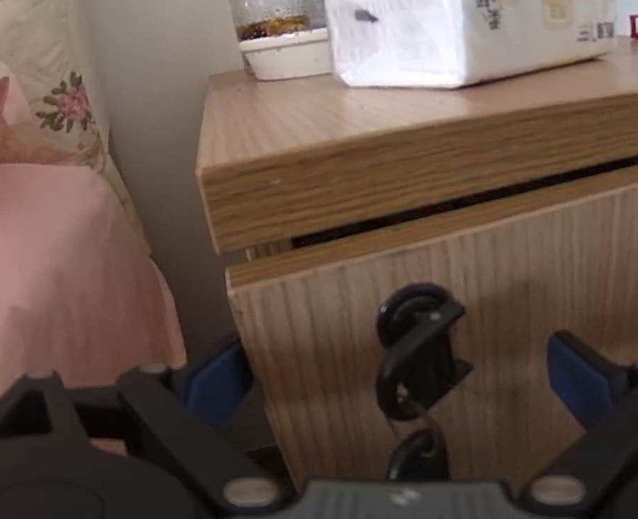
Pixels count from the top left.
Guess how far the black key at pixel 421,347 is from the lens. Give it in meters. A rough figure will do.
The black key at pixel 421,347 sits about 0.12 m away.

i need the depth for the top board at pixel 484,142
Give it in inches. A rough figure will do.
Its depth is about 6 in.

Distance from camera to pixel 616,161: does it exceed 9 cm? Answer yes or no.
Yes

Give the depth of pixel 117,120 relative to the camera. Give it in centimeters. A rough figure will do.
Around 54 cm.

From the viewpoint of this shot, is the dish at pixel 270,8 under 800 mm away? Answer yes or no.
Yes

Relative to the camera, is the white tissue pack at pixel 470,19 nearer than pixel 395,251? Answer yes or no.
No

